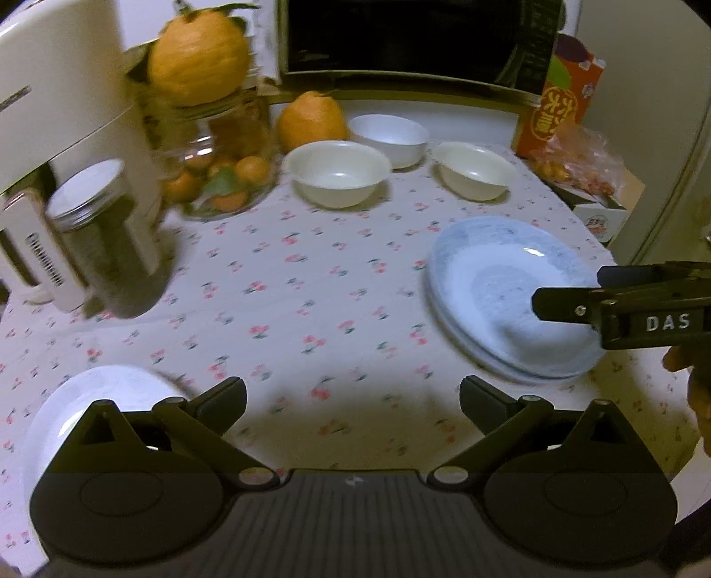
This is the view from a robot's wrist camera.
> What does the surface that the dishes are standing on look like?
It is a pale tabletop covered in a pattern of small pink and grey flowers.
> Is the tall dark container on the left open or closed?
It is closed with a pale lid.
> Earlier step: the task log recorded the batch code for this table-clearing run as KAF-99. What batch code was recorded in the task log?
KAF-99
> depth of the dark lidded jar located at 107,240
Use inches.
7.4
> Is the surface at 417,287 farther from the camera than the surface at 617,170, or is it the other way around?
surface at 617,170
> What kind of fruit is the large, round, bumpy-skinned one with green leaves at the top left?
Orange
